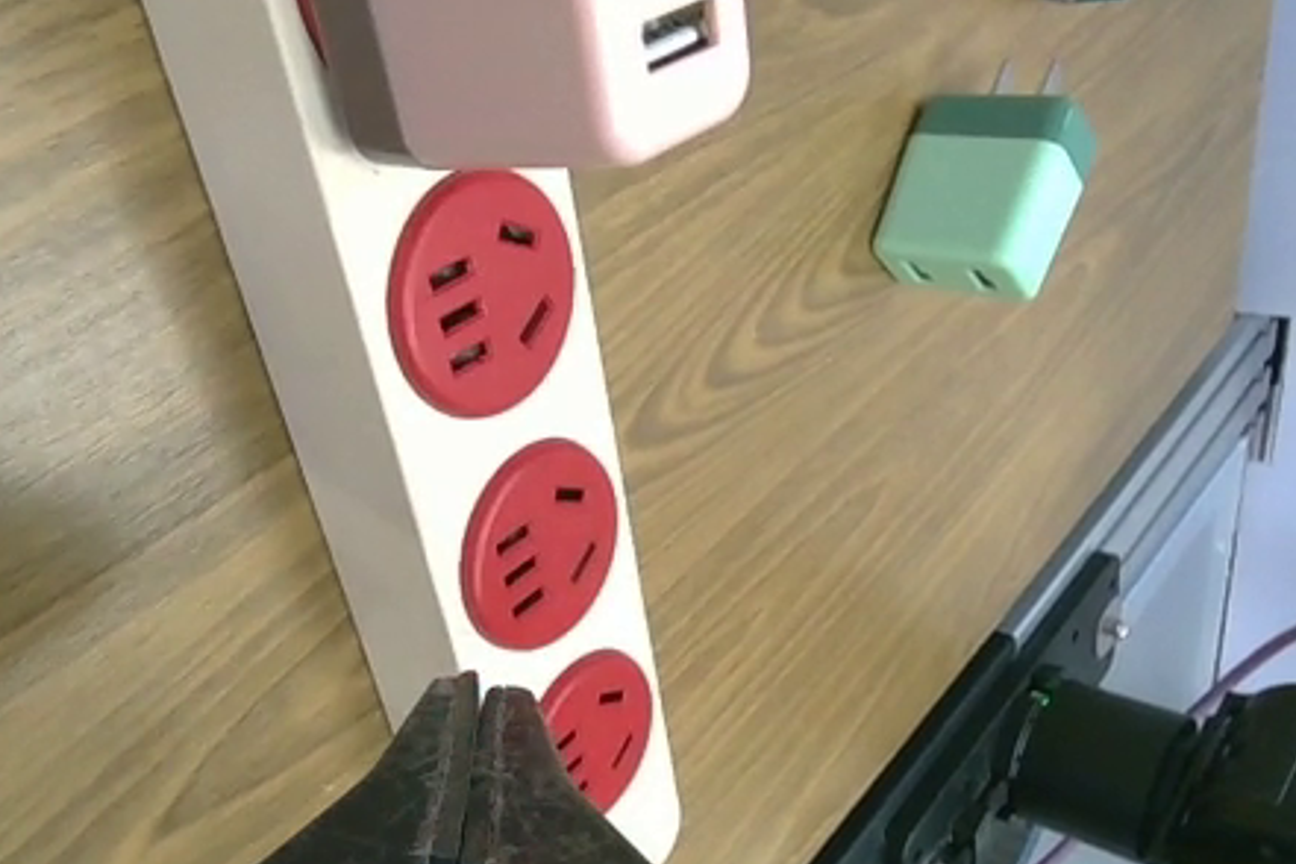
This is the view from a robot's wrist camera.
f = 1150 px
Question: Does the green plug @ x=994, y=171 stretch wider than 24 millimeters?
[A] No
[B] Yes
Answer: [B] Yes

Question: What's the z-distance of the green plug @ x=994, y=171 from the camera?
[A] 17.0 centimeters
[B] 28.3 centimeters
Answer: [B] 28.3 centimeters

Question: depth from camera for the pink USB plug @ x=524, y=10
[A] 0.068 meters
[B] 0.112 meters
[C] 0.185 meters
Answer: [B] 0.112 meters

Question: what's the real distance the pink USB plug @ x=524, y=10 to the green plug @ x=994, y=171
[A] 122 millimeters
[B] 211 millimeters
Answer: [B] 211 millimeters

